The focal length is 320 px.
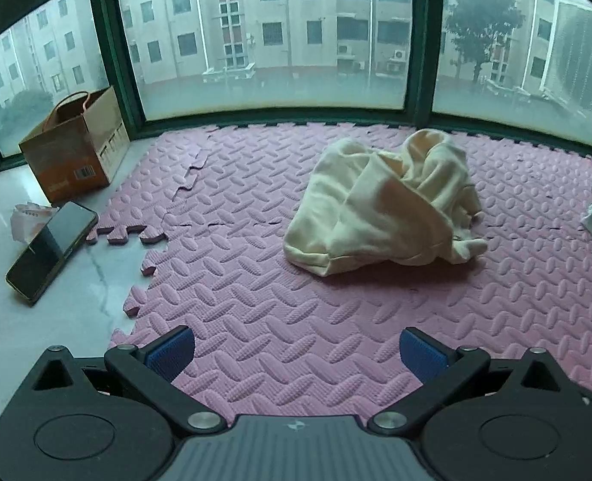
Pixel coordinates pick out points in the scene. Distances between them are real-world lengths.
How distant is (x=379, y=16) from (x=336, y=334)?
54.8 centimetres

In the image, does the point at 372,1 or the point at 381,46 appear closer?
the point at 372,1

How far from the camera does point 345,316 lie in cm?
27.8

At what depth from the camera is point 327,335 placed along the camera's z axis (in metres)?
0.27

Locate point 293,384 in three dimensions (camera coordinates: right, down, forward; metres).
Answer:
(-0.002, 0.113, 0.233)

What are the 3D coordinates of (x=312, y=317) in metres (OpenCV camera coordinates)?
(0.015, 0.069, 0.279)

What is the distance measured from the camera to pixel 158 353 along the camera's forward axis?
10.5cm

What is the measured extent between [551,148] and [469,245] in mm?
518

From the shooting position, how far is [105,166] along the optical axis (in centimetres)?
47.9

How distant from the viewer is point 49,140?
0.40 m

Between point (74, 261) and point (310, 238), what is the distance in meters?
0.32

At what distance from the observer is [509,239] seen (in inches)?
13.26

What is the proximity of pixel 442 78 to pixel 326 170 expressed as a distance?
0.38m

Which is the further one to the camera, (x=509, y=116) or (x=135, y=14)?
(x=509, y=116)

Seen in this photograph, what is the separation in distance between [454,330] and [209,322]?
22.5 cm

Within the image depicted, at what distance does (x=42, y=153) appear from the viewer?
410 millimetres

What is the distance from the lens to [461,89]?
0.54 m

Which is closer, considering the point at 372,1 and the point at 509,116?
the point at 372,1

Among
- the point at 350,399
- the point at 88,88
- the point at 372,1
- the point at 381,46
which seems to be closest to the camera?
the point at 350,399

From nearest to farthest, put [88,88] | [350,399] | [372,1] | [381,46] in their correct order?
[350,399] < [372,1] < [381,46] < [88,88]

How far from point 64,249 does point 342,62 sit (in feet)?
1.88

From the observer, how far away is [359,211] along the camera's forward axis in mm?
302

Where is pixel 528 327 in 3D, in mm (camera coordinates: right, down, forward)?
(231, 84, 247)
